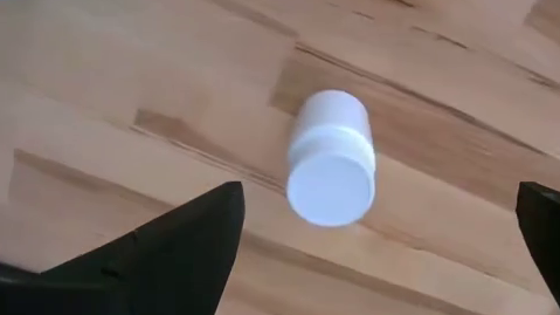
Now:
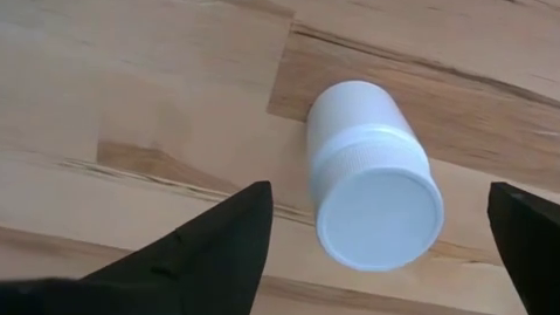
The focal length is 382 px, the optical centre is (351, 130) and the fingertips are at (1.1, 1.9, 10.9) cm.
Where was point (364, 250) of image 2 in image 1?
[315, 207]
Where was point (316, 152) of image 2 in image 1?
[295, 139]
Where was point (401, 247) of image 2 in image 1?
[343, 211]
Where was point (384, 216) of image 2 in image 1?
[332, 186]
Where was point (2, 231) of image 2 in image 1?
[61, 167]
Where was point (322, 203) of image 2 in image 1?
[290, 175]
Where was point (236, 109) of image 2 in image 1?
[244, 99]
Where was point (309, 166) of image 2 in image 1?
[288, 147]
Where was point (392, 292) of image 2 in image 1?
[348, 263]
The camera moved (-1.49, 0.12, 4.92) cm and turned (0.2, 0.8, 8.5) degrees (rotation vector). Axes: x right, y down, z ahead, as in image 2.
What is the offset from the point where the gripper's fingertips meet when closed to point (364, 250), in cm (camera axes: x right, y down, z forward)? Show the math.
Same point in image 1: (315, 207)
Lens distortion: small
Without the rotation = (315, 207) rotated by (-0.2, -0.8, -8.5) degrees = (322, 213)
Disparity in x = 322 - 364 = -42 px
Pixels from centre = 322 - 351 = -29 px
Depth = (focal length * move right - pixels from centre * move ahead) / disparity = (382 * (-1.49) - (-29) * 4.92) / (-42) = (-569.18 - (-142.68)) / (-42) = -426.5 / (-42) = 10.2 cm
Right of the camera = (x - centre x) * depth / focal length = (364 - 351) * 10.2 / 382 = 0.3 cm
Down from the camera = (y - centre y) * depth / focal length = (250 - 130) * 10.2 / 382 = 3.2 cm
Offset = (right, down, depth) - fingertips = (0.3, 3.2, 10.2) - (1.1, 1.9, 10.9) = (-0.8, 1.3, -0.7) cm
If I closed now, would that point be between the fingertips? yes
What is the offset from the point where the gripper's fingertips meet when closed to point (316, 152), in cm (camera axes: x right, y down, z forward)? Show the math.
Same point in image 1: (295, 139)
Lens distortion: small
Without the rotation = (295, 139) rotated by (-0.2, -0.8, -8.5) degrees = (292, 149)
Disparity in x = 292 - 316 = -24 px
Pixels from centre = 292 - 351 = -59 px
Depth = (focal length * move right - pixels from centre * move ahead) / disparity = (382 * (-1.49) - (-59) * 4.92) / (-24) = (-569.18 - (-290.28)) / (-24) = -278.9 / (-24) = 11.6 cm
Right of the camera = (x - centre x) * depth / focal length = (316 - 351) * 11.6 / 382 = -1.1 cm
Down from the camera = (y - centre y) * depth / focal length = (152 - 130) * 11.6 / 382 = 0.7 cm
Offset = (right, down, depth) - fingertips = (-1.1, 0.7, 11.6) - (1.1, 1.9, 10.9) = (-2.2, -1.2, 0.7) cm
If I closed now, would that point be between the fingertips? maybe
